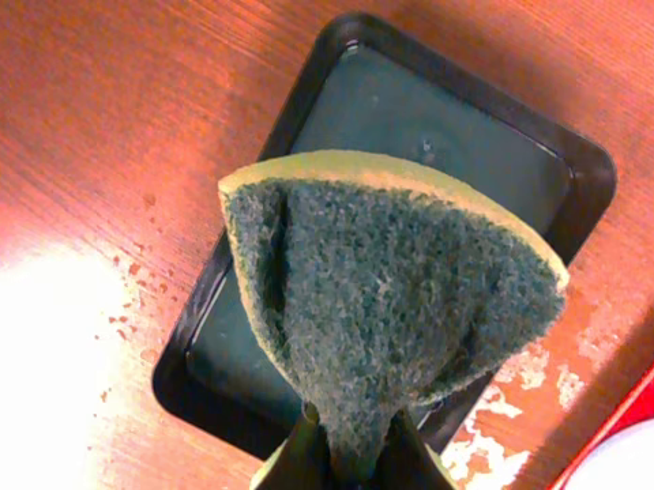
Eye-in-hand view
Distance, pixel (653, 370) to the green scouring sponge at (384, 294)? In mm, please. Just the number.
Answer:
307
Distance, the dark tray at (585, 184) to the brown tabletop at (71, 123)? In mm, please. Just the number.
Answer:
329
Distance, pixel (168, 259) to pixel (154, 362)? In mm, please. Just the number.
Answer:
78
Distance, pixel (521, 196) to pixel (604, 396)? In mm, please. Just the number.
Answer:
157
Distance, pixel (322, 414) to pixel (119, 423)? In mm, please. Just the number.
Answer:
324
depth from camera for the green scouring sponge at (384, 294)
In mm, please. Just the number.
Answer:
69
What's the range from the camera to pixel (521, 196)? In mm, please. Just the number.
Answer:
274
Is the dark tray at (585, 184) farther from the camera than the brown tabletop at (71, 123)?
Answer:
Nope.
